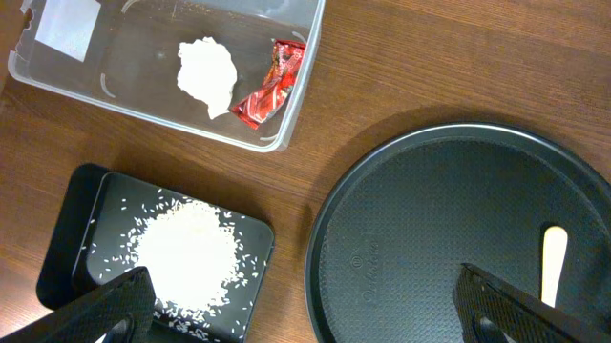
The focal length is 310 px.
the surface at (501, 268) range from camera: 35.6 cm
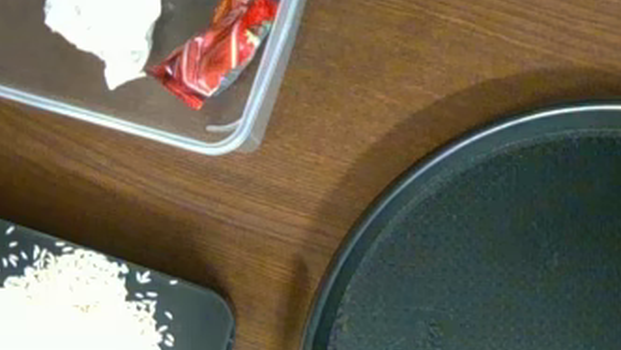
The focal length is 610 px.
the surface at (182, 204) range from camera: 40.1 cm
